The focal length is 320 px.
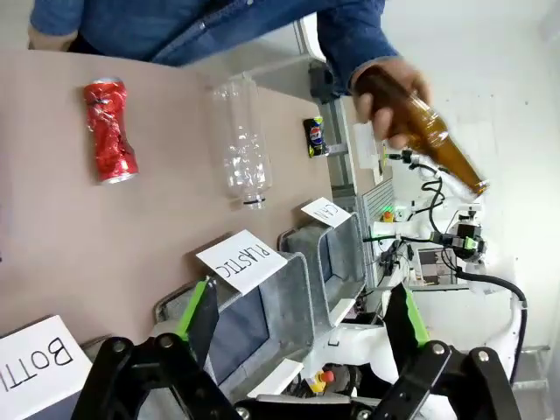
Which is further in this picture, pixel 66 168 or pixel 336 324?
pixel 336 324

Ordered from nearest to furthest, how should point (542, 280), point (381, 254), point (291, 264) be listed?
point (291, 264) < point (381, 254) < point (542, 280)

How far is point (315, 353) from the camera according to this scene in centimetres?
88.3

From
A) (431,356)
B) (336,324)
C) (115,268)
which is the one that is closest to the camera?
(431,356)

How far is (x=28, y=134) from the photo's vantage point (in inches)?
10.71

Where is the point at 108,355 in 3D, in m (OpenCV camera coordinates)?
(-0.057, 0.047, 0.087)

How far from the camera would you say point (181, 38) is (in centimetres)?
41.8

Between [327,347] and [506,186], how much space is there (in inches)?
110.69

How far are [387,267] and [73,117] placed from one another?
2.116 metres

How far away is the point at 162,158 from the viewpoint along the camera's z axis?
450mm

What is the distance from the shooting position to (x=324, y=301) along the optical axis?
66.2 centimetres

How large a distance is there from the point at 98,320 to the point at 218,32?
44.9 centimetres

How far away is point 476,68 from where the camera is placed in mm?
2424

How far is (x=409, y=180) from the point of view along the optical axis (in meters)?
2.800

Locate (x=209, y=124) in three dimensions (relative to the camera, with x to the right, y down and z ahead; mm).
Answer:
(-126, -161, 542)

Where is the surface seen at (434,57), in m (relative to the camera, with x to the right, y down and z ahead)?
(1.522, -1.553, 2.607)

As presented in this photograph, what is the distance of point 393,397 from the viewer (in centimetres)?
7.3

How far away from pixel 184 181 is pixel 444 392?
1.521 feet

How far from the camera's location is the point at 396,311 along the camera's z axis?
0.127 m

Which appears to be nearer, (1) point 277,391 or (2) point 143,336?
(2) point 143,336

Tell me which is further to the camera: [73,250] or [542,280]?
[542,280]

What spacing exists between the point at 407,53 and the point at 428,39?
274 mm

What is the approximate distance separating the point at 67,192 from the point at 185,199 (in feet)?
0.650
